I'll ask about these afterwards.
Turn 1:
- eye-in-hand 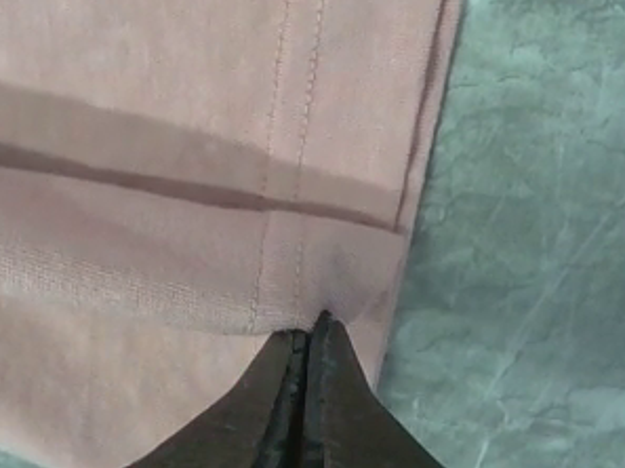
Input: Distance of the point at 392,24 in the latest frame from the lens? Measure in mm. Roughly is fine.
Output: 143 mm
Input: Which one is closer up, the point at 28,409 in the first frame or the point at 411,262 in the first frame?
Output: the point at 411,262 in the first frame
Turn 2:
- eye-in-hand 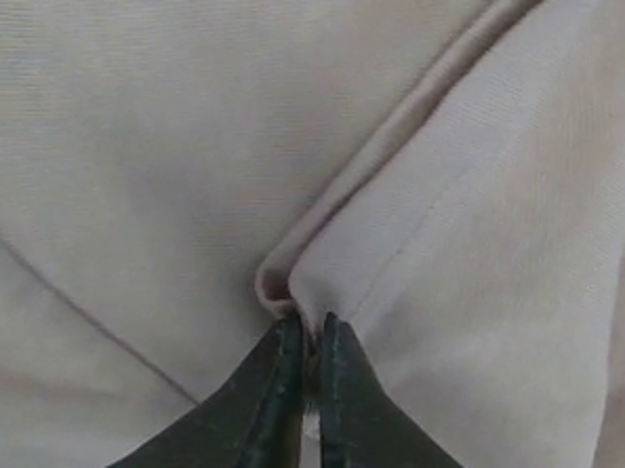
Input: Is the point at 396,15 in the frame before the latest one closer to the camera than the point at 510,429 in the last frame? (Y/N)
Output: Y
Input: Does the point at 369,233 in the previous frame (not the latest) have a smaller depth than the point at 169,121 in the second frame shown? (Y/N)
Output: N
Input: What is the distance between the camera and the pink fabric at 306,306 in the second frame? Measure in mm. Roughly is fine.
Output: 148 mm
